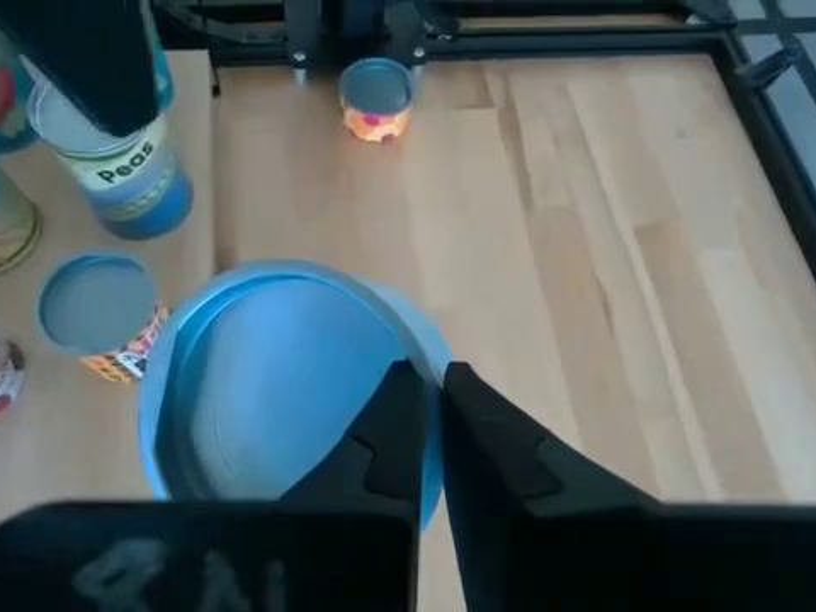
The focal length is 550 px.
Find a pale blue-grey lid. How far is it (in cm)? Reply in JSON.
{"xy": [96, 296], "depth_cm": 30.8}
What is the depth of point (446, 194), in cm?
46.8
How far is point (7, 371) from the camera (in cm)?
32.3
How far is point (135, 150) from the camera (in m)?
0.30
